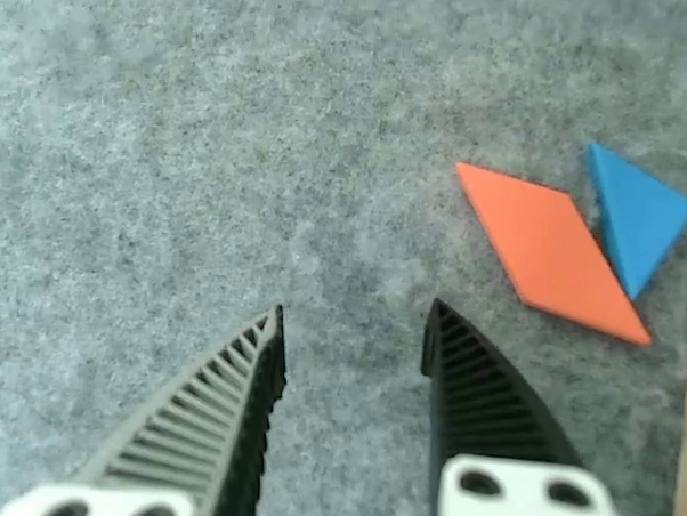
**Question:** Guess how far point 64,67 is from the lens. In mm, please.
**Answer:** around 201 mm

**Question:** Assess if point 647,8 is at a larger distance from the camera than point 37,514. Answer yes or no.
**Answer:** yes

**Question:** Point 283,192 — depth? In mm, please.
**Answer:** around 179 mm

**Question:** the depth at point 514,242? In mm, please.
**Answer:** around 158 mm

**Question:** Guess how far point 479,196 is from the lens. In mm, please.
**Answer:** around 162 mm

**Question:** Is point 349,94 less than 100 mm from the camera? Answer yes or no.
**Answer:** no

